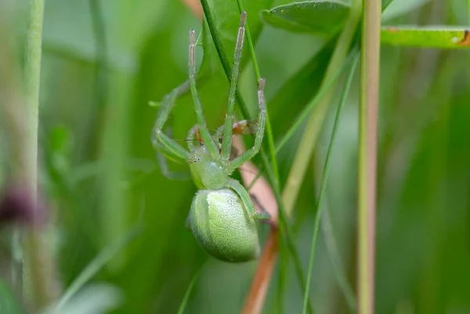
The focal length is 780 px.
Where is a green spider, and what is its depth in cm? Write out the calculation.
Position in the image: (215, 167)
Endpoints: (192, 31), (232, 261)
Size in pixels = sqrt((232 - 192)^2 + (261 - 31)^2) = 233 px
Physical size: about 2.5 cm
Distance from the camera = focal length * physical size / size in pixels = 780 * 2.5 / 233 = 8.4 cm
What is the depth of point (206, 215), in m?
0.08
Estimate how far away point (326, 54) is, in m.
0.09
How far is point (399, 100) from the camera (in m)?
0.12
